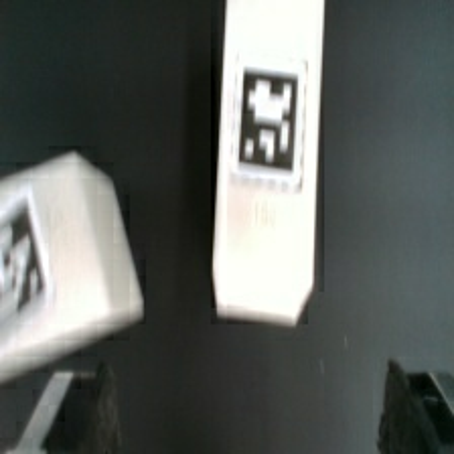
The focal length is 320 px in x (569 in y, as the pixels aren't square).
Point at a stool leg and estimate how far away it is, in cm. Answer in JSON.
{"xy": [270, 173], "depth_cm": 11.6}
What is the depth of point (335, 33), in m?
0.153
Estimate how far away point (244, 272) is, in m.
0.115
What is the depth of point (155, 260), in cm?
15.0
